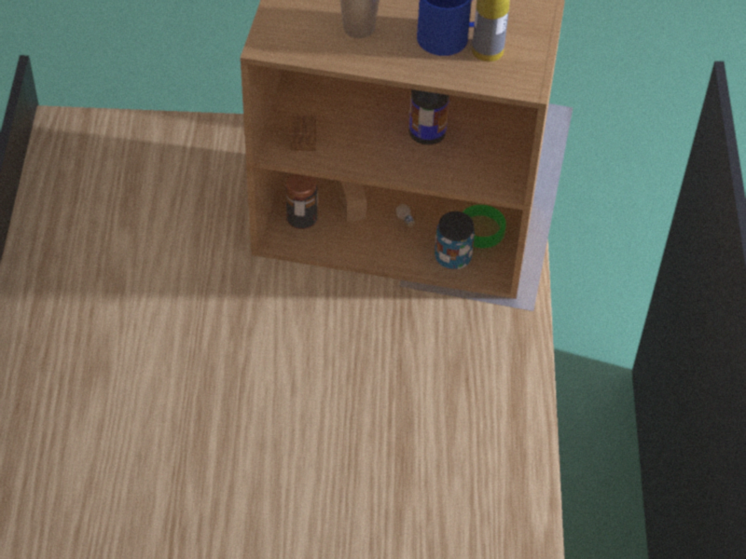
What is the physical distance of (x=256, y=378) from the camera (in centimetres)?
289.1

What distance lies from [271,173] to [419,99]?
1.316 feet

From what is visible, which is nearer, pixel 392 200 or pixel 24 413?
pixel 24 413

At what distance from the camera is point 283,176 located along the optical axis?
319.0 cm

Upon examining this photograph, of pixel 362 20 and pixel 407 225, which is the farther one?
pixel 407 225

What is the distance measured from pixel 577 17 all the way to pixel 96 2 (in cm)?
150.0

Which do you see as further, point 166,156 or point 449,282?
point 166,156

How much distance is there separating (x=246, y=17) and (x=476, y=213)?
1927mm

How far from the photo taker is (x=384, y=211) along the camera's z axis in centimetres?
313.8

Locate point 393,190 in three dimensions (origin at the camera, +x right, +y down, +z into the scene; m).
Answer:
(0.041, -0.181, 3.173)

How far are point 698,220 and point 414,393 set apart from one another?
0.791 m

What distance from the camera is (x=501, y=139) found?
2913 mm

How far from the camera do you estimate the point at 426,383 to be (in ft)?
9.496

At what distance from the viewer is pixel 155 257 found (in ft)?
10.059

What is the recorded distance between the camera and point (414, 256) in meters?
3.066

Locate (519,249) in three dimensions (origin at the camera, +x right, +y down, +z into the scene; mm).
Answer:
(274, -56, 2906)

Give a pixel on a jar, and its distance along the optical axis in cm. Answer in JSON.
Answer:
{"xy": [454, 240], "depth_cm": 297.8}

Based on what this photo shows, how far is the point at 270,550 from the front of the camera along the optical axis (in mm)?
2670
